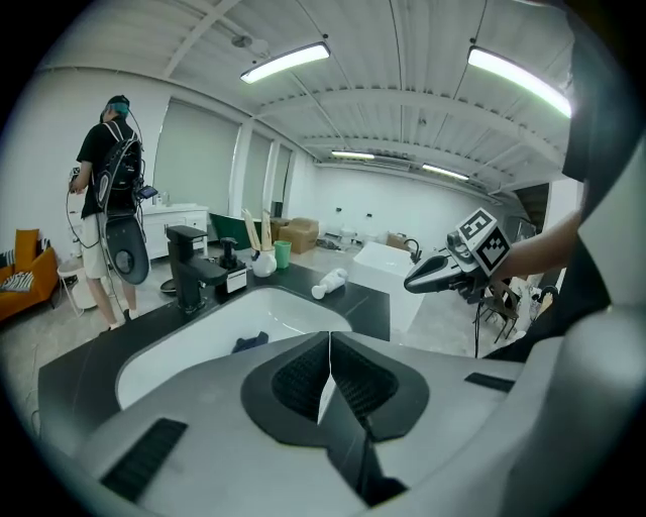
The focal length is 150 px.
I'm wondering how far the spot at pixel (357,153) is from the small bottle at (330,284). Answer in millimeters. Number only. 4341
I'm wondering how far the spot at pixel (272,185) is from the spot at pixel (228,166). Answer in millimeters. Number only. 1226
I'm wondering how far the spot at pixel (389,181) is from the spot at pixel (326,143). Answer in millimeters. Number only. 2153
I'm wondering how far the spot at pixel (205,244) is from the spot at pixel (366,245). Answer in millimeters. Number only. 2650
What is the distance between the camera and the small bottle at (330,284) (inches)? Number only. 17.5
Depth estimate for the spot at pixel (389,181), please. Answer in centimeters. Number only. 419.4
